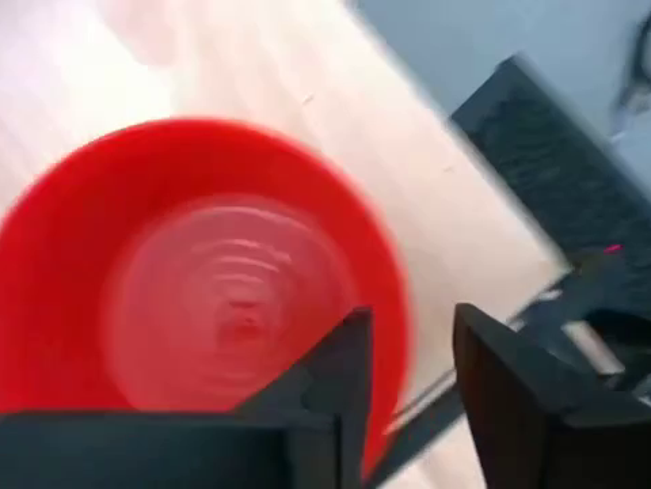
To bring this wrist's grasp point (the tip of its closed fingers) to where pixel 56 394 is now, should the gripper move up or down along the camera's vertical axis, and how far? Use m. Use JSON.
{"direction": "down", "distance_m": 0.026}

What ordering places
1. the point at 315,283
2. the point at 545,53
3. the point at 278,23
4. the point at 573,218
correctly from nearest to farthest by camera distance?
the point at 315,283 → the point at 278,23 → the point at 573,218 → the point at 545,53

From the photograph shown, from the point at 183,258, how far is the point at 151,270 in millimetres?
12

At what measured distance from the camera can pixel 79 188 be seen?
0.12m

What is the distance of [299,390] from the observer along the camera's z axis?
64 millimetres

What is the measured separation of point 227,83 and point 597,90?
4.090 ft

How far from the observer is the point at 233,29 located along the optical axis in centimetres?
17.2

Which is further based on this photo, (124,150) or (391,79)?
(391,79)

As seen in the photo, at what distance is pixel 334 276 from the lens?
0.484 ft

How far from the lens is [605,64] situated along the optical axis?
1091 millimetres

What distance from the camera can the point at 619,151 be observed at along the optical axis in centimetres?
108.8

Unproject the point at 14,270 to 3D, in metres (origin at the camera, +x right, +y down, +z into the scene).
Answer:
(-0.084, 0.007, 0.126)

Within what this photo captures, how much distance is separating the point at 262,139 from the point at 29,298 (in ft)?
0.27

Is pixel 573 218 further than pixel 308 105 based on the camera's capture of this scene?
Yes

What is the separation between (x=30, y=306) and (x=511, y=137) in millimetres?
581

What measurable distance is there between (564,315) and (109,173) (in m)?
0.14

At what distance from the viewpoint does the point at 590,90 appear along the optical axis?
3.591 ft

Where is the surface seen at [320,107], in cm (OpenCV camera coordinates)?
(-0.1, -5.2, 16.9)

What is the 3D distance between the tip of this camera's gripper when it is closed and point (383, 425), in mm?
33

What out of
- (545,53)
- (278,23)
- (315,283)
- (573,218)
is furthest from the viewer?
(545,53)

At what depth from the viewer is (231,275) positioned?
155mm

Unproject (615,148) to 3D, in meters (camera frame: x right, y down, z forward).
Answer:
(0.774, -0.256, 1.089)

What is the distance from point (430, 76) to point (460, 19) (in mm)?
173

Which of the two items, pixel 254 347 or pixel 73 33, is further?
pixel 73 33

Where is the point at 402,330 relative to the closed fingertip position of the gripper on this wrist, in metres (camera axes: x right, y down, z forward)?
(0.000, 0.004, 0.010)

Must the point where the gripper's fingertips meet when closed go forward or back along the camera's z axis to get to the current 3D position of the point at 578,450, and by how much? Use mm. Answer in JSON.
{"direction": "back", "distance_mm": 58}

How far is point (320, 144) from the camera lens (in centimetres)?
16.9
